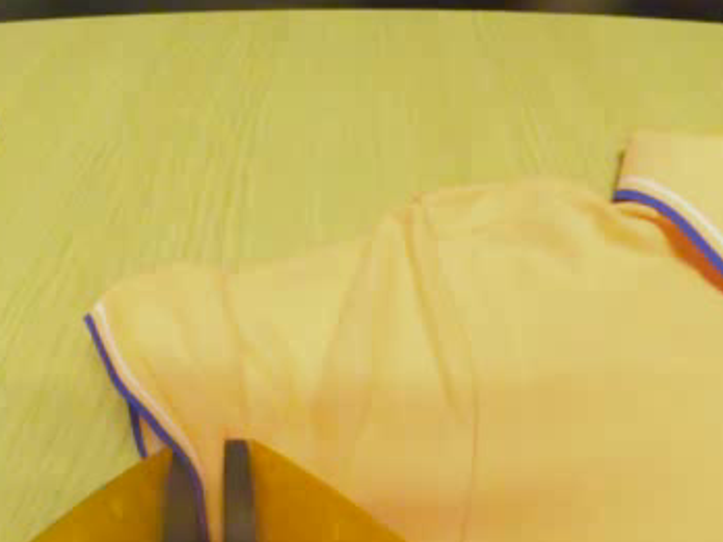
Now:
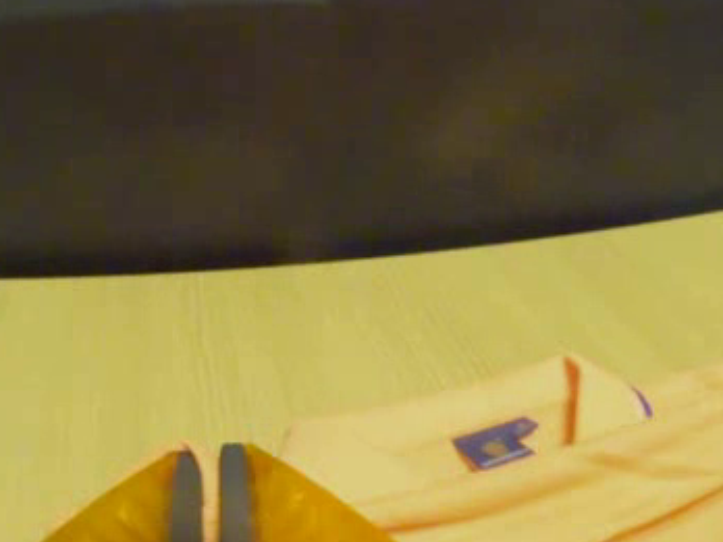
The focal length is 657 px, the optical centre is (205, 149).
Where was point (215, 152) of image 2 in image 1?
out of view
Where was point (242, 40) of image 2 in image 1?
out of view
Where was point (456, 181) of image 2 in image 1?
out of view
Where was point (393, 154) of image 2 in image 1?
out of view
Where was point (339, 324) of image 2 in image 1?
[649, 70]
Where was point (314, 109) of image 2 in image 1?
out of view
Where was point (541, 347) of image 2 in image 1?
out of view
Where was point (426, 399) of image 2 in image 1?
out of view
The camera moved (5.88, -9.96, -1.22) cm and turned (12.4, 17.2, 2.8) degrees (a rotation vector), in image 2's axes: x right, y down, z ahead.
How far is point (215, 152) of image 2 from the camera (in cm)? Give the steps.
Same point in image 1: out of view, so can't triangulate
Depth ≈ 39.2 cm
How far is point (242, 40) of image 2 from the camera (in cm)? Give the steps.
Same point in image 1: out of view, so can't triangulate
Depth ≈ 36.6 cm
